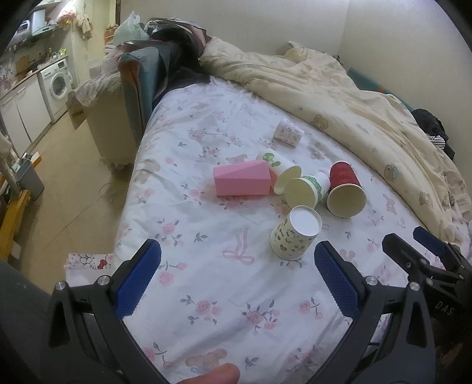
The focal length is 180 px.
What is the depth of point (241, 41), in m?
1.20
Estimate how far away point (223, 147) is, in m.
0.43
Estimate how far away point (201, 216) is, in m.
0.30
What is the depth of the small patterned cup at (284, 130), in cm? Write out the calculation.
Actual size: about 7.2 cm
Edges: (276, 127), (301, 138)
Apparent size = sqrt((301 - 276)^2 + (138 - 127)^2) = 27 px
Distance from the camera = focal length * actual size / apparent size = 180 * 7.2 / 27 = 48.0 cm
